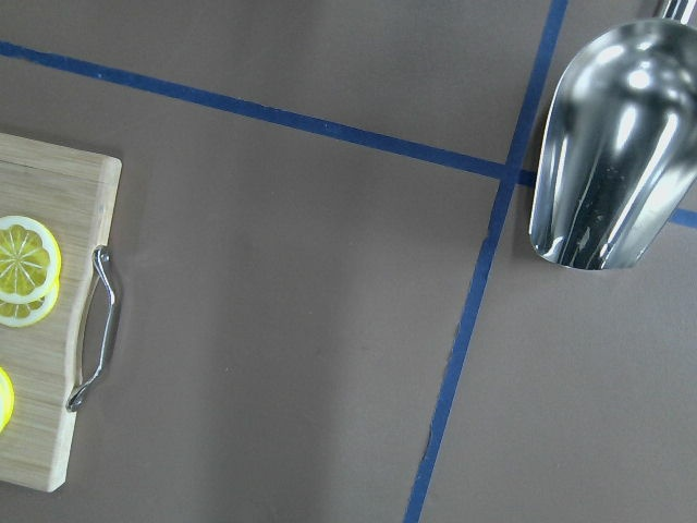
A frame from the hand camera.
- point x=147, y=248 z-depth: 347 mm
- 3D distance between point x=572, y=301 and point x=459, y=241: 83 mm
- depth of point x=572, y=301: 327 mm
